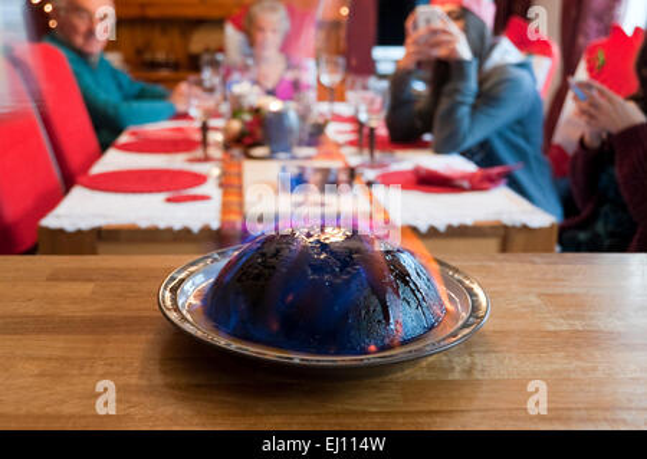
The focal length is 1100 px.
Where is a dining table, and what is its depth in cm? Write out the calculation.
Position in the image: (229, 203)
Edges: (65, 199), (557, 225)
Size in pixels = √((557 - 65)² + (225 - 199)²) = 493 px
Actual size ≈ 82.3 cm
Depth = focal length × actual size / size in pixels = 1100 × 82.3 / 493 = 183.6 cm
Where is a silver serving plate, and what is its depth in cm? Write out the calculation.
Position in the image: (427, 344)
Edges: (160, 307), (479, 327)
Size in pixels = √((479 - 160)² + (327 - 307)²) = 320 px
Actual size ≈ 34.7 cm
Depth = focal length × actual size / size in pixels = 1100 × 34.7 / 320 = 119.3 cm
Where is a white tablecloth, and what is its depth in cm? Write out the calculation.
Position in the image: (209, 212)
Edges: (66, 199), (554, 220)
Size in pixels = √((554 - 66)² + (220 - 199)²) = 488 px
Actual size ≈ 82.6 cm
Depth = focal length × actual size / size in pixels = 1100 × 82.6 / 488 = 186.2 cm
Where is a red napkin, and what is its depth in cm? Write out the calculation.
Position in the image: (449, 179)
Edges: (378, 180), (521, 166)
Size in pixels = √((521 - 378)² + (180 - 166)²) = 144 px
Actual size ≈ 26.3 cm
Depth = focal length × actual size / size in pixels = 1100 × 26.3 / 144 = 200.9 cm
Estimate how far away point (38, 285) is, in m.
1.321
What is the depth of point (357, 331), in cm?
114.4
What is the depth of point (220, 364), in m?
1.176
